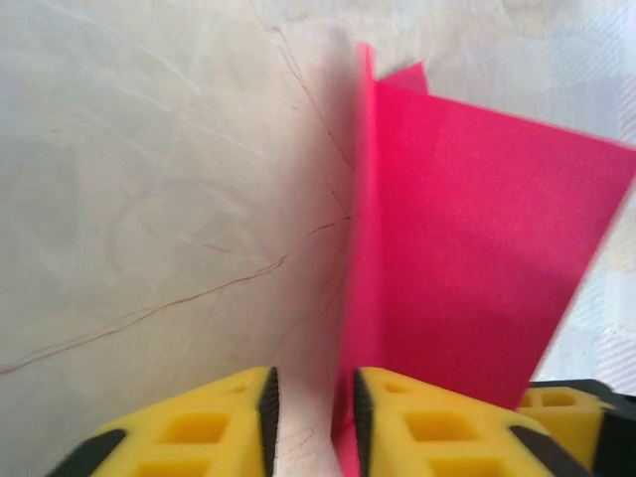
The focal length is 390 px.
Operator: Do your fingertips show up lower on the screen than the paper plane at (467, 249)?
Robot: Yes.
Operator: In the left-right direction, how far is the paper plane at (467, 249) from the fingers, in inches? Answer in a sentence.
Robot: The left-right offset of the paper plane at (467, 249) with respect to the end effector is 1.8 inches right.
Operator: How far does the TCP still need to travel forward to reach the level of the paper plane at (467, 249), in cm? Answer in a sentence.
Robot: Counting only the direction the gripper points, the paper plane at (467, 249) is ahead of the jaw tips by 3.4 centimeters.
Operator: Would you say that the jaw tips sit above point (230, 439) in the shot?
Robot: Yes.
